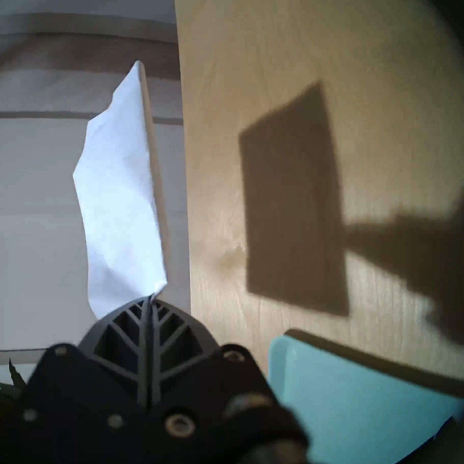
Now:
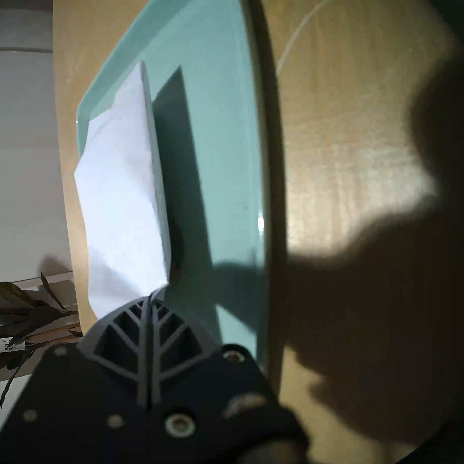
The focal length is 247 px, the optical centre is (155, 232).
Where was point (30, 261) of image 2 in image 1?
hidden
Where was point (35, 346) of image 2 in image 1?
hidden
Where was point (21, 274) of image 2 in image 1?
hidden
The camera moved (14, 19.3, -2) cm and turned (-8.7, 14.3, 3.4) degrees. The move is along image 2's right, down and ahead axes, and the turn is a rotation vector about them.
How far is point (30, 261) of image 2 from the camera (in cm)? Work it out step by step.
Match in image 1: hidden, so can't triangulate
Depth ≈ 145.3 cm
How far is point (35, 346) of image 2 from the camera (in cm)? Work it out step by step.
Match in image 1: hidden, so can't triangulate
Depth ≈ 114.0 cm
